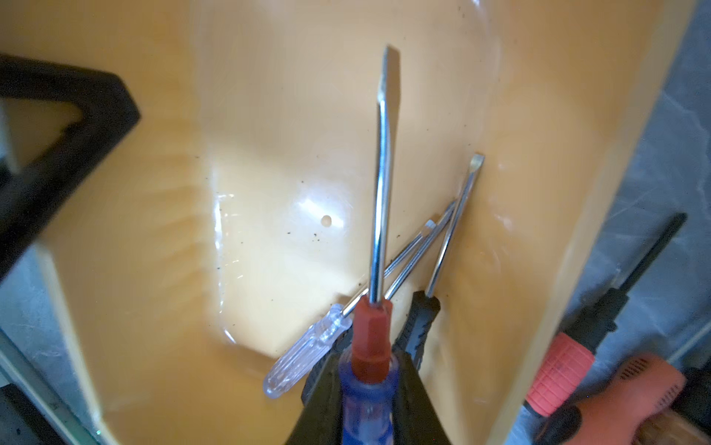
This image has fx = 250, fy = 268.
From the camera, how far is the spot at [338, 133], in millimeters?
Around 129 mm.

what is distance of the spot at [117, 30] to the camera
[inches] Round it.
The camera is 4 in from the spot at [117, 30].

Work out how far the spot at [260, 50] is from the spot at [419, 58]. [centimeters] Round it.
Around 8 cm, point to point.

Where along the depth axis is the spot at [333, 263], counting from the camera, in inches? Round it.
About 6 in.

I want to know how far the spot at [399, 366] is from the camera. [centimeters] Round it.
Roughly 8 cm from the viewpoint.

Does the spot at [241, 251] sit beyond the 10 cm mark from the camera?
yes

